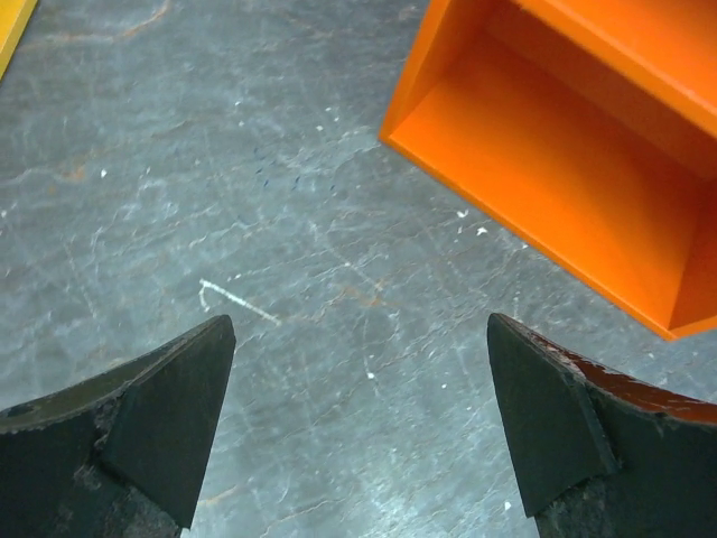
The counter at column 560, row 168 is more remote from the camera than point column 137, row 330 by 152 millimetres.
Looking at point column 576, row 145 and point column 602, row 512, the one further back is point column 576, row 145.
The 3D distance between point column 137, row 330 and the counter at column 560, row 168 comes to 426 millimetres.
